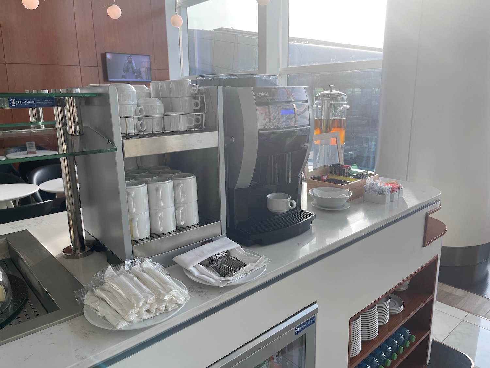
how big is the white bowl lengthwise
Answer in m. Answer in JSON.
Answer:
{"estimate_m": 0.17}
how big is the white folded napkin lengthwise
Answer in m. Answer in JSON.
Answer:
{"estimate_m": 0.29}
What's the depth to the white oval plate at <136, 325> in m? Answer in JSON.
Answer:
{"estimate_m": 1.38}
